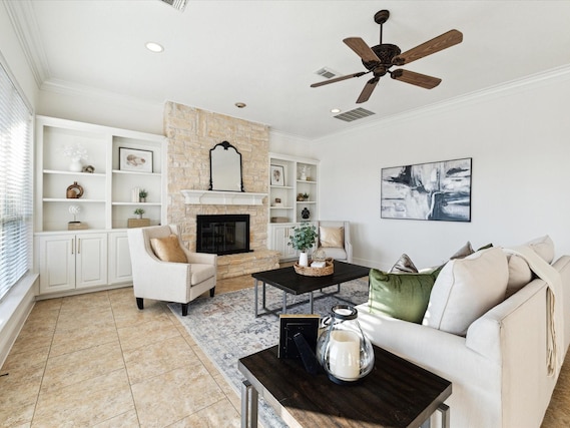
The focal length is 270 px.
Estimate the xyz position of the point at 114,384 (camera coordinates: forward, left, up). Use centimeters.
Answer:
(174, 114, -114)

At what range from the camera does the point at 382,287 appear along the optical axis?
1.45 metres

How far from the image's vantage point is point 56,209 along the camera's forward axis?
3.47 m

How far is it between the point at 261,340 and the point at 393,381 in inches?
60.5

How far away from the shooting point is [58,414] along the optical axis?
4.84 feet

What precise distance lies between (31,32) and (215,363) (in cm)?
338

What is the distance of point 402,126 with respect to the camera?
15.3ft

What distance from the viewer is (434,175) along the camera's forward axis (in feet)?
13.9

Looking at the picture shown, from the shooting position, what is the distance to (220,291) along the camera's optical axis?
3699mm

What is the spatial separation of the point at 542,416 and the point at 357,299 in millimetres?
2020

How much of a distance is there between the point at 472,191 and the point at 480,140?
70 centimetres

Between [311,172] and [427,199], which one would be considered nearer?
[427,199]

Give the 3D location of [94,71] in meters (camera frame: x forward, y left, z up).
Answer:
(3.15, 2.31, 1.72)

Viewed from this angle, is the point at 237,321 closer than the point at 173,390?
No

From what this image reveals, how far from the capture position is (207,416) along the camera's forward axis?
4.96ft

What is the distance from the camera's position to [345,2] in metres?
2.13

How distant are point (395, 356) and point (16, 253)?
345 centimetres

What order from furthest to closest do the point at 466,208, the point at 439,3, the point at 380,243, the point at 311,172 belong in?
1. the point at 311,172
2. the point at 380,243
3. the point at 466,208
4. the point at 439,3

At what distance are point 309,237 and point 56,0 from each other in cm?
303

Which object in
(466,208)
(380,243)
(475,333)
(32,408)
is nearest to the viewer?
(475,333)

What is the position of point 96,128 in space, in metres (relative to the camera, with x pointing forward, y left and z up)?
(3.47, 2.51, 1.13)

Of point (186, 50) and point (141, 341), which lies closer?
point (141, 341)

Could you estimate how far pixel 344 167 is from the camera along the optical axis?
562 cm
